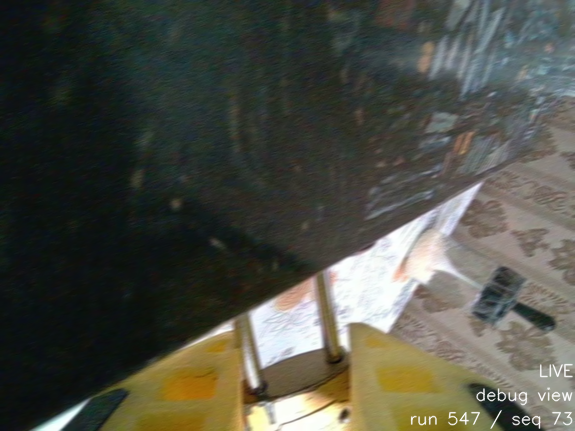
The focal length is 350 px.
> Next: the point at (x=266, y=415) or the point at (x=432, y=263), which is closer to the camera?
the point at (x=266, y=415)
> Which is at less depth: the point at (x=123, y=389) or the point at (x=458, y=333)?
the point at (x=123, y=389)
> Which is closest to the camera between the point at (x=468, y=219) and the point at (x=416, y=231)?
the point at (x=416, y=231)
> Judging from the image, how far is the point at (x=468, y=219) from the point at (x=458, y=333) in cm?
18.2 centimeters
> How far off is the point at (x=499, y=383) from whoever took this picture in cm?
49.2 centimeters
